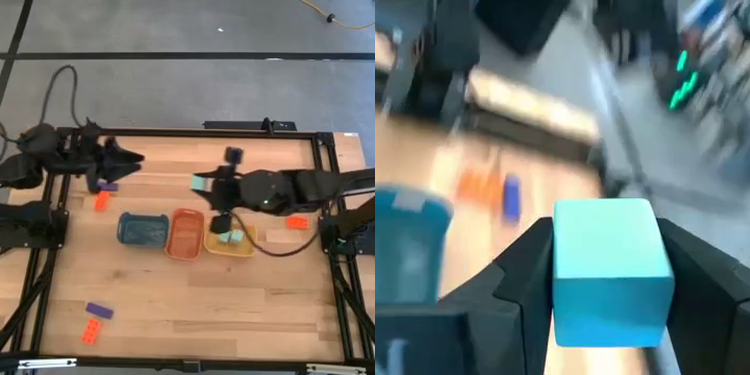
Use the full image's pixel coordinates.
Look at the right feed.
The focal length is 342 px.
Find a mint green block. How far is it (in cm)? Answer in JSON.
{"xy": [609, 271], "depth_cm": 8.4}
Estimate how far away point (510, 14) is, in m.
2.254
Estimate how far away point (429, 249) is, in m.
0.425
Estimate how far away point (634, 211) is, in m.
0.103
